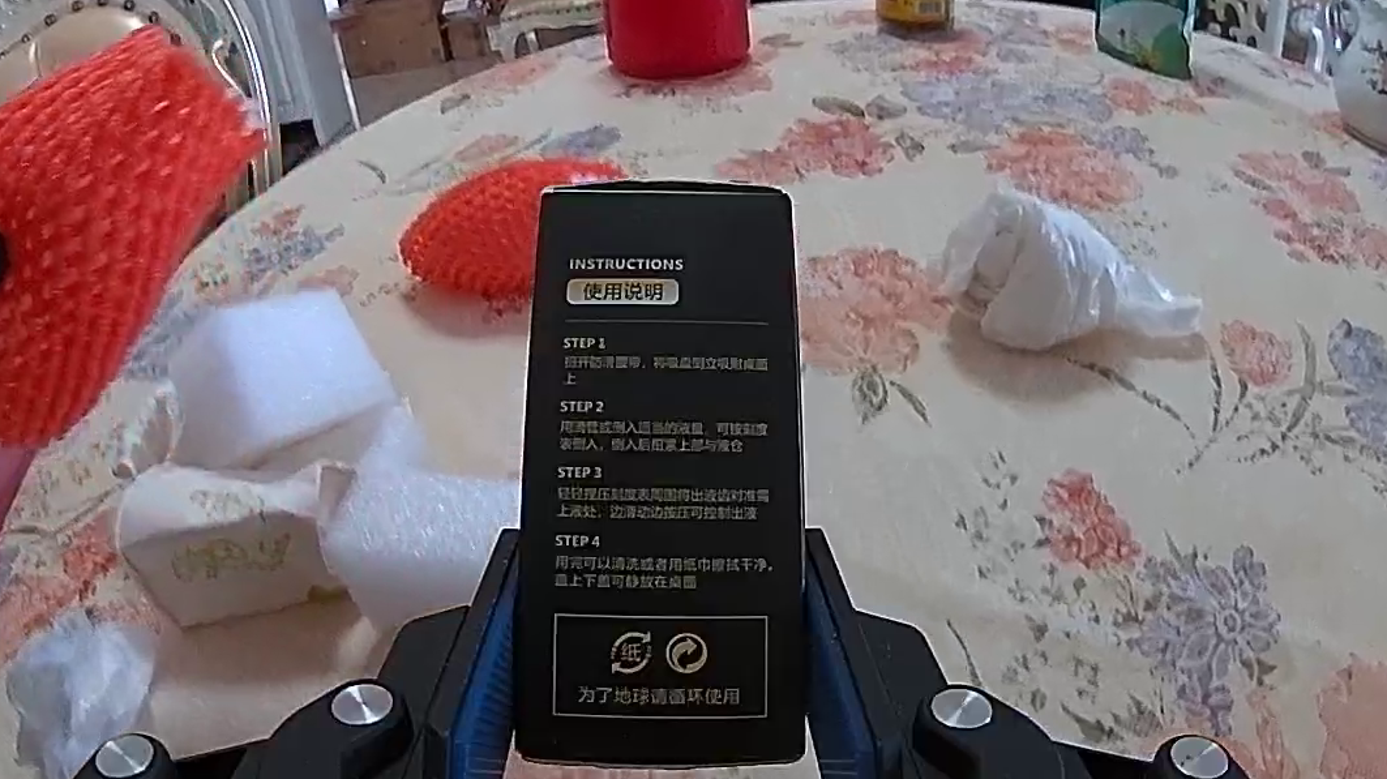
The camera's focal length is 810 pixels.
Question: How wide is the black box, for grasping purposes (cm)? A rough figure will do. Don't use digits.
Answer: four centimetres

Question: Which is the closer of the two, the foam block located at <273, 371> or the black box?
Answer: the black box

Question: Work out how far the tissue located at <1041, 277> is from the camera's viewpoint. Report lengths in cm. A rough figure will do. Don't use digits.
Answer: thirty-one centimetres

